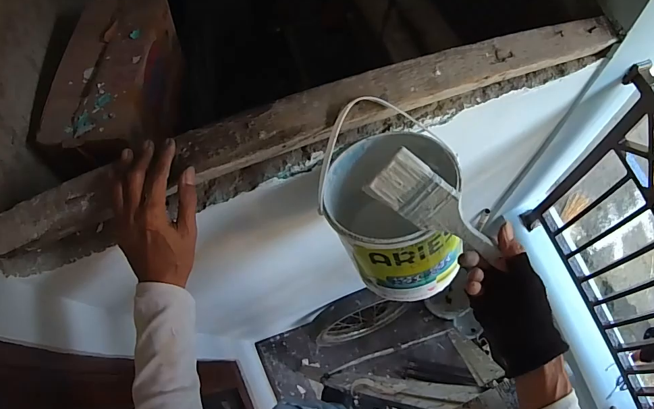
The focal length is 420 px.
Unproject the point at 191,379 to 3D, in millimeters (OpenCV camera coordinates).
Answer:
(-166, 206, 442)

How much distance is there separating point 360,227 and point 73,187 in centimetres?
44.3

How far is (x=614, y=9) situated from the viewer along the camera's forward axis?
52.5 cm

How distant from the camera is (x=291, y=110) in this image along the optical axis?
1.635ft

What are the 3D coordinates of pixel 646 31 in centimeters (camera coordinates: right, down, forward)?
(57.0, -30.7, 53.8)

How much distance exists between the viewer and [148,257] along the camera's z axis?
44.1 cm

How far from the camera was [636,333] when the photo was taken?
6.429 ft

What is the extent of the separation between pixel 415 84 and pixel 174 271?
0.376m

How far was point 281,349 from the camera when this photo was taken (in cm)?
218.5

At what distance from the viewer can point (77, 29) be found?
736 mm

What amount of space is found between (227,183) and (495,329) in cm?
39.5

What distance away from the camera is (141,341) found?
16.61 inches

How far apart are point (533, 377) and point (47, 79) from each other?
105.7cm

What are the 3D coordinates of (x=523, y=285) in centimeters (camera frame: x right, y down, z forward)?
(21.6, 9.6, 42.3)

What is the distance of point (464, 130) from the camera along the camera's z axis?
650 millimetres

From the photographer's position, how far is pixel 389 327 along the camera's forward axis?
2143mm
